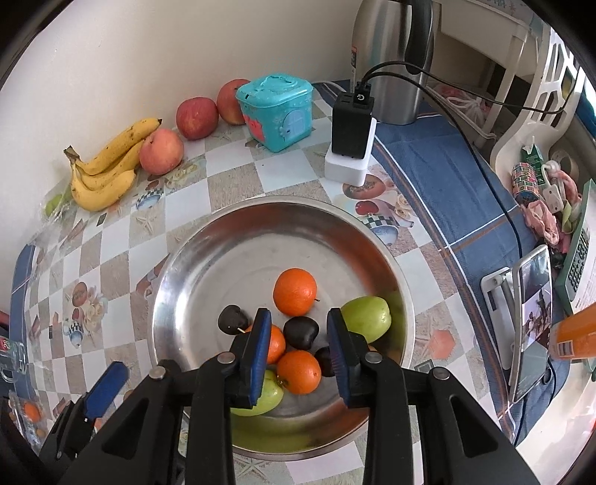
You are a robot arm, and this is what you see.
Q1. Check whether point (352, 444) lies at a greater depth than point (482, 257).
A) No B) Yes
A1. A

Q2. distance camera point (384, 182)
A) 25.6 centimetres B) 5.7 centimetres C) 12.1 centimetres
A2. A

Q3. Which of point (372, 362) or point (362, 226) is the shorter distance from the camera?
A) point (372, 362) B) point (362, 226)
A3. A

Q4. Point (250, 213) — depth?
A) 22.1 centimetres B) 44.1 centimetres C) 88.1 centimetres D) 11.1 centimetres
A4. A

Q5. what is distance of point (387, 348) to the camera
A) 16.9 centimetres B) 30.2 centimetres
A5. A

Q6. What is the distance between point (384, 182) and point (372, 362), measured point to point?
A) 46.8 centimetres B) 24.0 centimetres C) 178.8 centimetres D) 91.5 centimetres
A6. B

Q7. Point (387, 348) from point (250, 213), distance?
A) 5.2 centimetres B) 9.6 centimetres C) 17.7 centimetres D) 2.8 centimetres
A7. C

